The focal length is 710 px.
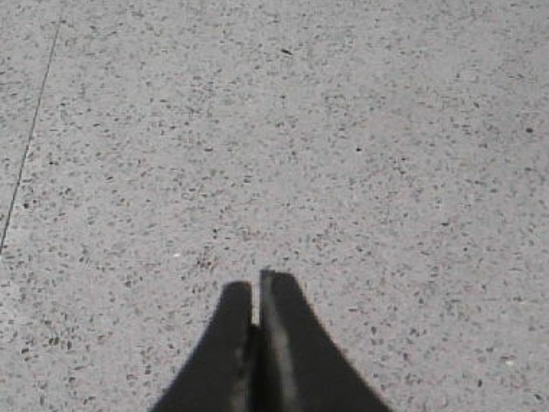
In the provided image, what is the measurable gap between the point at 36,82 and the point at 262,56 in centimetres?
11.7

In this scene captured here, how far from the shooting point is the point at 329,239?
0.305 m

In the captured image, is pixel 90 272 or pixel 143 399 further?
pixel 90 272

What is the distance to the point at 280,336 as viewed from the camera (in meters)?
0.094

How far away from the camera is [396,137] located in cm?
34.0

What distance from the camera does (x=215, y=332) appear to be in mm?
96

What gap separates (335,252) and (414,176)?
0.057 m

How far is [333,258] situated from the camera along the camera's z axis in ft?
0.984

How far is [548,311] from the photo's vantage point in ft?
0.952

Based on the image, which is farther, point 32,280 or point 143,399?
point 32,280

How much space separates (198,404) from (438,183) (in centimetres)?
26.0

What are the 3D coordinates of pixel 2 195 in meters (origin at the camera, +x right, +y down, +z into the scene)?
(-0.120, -0.005, 0.312)

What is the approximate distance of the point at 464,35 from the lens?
385 millimetres

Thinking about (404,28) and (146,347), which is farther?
(404,28)

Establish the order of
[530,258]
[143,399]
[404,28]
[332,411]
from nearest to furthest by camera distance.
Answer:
[332,411] < [143,399] < [530,258] < [404,28]

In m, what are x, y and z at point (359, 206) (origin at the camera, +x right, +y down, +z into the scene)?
(0.037, 0.000, 0.315)

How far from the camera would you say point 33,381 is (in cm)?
26.5

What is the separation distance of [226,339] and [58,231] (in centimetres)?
22.5

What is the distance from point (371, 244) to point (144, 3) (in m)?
0.194

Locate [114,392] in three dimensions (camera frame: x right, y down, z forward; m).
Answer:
(-0.058, 0.067, 0.264)

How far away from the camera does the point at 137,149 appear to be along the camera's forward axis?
0.329m

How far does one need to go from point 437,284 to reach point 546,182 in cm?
7.8

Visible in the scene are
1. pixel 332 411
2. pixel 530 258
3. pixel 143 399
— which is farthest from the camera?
pixel 530 258
